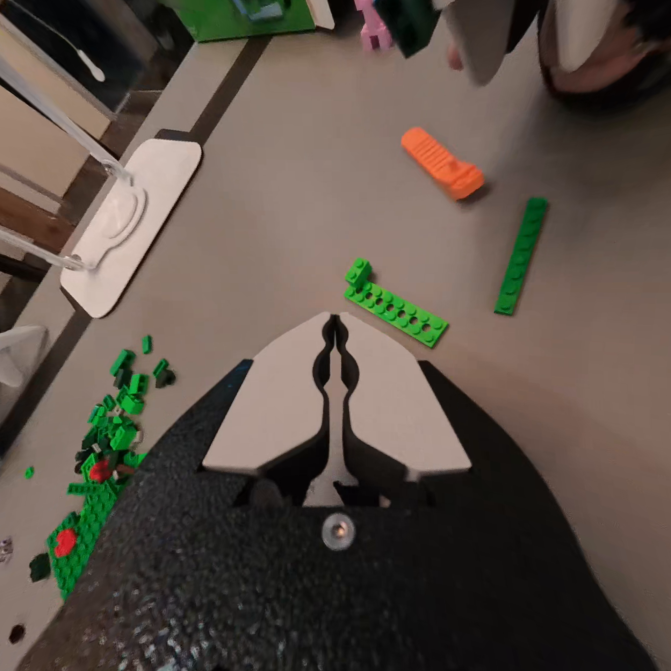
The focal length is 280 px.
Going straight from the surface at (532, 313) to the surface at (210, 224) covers 27.0 cm.
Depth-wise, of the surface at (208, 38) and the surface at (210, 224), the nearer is the surface at (210, 224).
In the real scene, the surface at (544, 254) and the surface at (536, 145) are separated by 6.8 cm, point to point.
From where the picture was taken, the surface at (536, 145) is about 15.7 cm away.
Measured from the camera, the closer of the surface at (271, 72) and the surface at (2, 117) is the surface at (271, 72).
